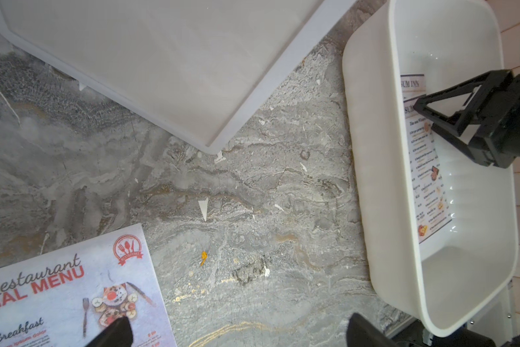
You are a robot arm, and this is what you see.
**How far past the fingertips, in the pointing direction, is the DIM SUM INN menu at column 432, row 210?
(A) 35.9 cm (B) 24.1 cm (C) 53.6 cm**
(B) 24.1 cm

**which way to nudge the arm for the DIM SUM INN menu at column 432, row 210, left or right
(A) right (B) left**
(A) right

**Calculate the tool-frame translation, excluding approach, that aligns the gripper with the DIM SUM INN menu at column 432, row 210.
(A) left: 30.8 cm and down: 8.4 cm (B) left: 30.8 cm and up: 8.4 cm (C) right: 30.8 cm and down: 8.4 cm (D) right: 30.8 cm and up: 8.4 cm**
(C) right: 30.8 cm and down: 8.4 cm

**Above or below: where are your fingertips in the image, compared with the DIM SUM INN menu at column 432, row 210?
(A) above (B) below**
(B) below

